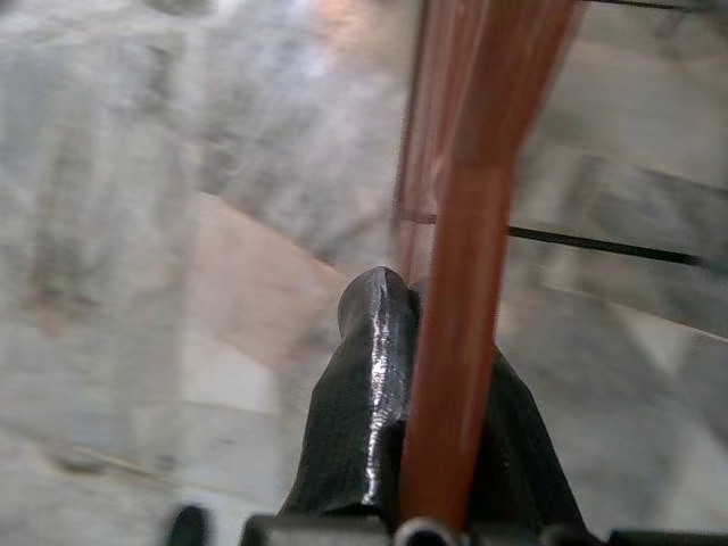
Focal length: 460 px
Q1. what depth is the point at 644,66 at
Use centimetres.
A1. Approx. 96.2 cm.

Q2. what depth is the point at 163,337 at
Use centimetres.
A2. Approx. 78.4 cm.

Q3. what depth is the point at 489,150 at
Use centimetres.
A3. Approx. 7.7 cm.

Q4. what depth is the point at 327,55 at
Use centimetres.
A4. Approx. 100.1 cm.

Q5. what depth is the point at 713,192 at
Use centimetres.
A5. Approx. 86.4 cm.

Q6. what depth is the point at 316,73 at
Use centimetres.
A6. Approx. 98.1 cm.

